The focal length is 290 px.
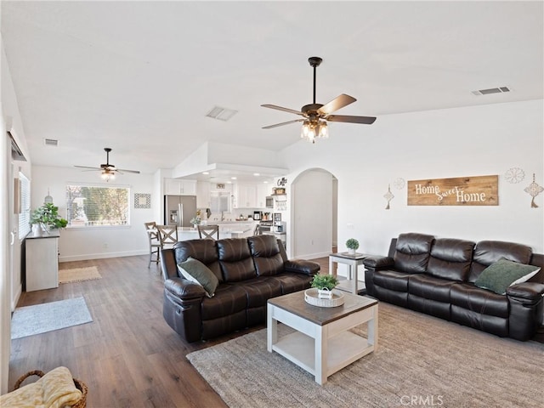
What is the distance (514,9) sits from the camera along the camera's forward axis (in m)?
2.10

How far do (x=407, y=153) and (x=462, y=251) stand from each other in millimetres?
1874

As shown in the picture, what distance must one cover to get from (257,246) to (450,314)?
2606 mm

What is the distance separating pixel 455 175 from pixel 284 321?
3624 mm

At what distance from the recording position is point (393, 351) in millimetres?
2889

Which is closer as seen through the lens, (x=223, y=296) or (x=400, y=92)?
(x=223, y=296)

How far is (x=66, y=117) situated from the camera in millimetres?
4605

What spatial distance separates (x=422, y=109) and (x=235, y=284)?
156 inches

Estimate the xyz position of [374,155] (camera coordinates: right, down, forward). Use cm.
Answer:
(196, -93, 552)

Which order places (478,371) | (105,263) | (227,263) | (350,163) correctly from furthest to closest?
1. (105,263)
2. (350,163)
3. (227,263)
4. (478,371)

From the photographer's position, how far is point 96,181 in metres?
7.86

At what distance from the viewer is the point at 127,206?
8391 millimetres

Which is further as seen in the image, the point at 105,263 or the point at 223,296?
the point at 105,263

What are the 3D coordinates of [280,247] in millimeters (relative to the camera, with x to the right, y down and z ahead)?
(126, 682, 4504)

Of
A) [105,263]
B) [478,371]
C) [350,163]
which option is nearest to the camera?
[478,371]

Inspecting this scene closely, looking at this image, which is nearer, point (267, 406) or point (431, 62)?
point (267, 406)

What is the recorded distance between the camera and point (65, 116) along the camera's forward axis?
15.0ft

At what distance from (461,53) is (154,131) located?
492cm

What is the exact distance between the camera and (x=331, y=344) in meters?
2.88

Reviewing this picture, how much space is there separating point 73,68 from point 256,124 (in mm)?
3054

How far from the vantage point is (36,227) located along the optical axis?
5.40 m

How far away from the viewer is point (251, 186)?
934 cm

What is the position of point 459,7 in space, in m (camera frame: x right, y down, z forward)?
(1.37, -1.44, 2.11)
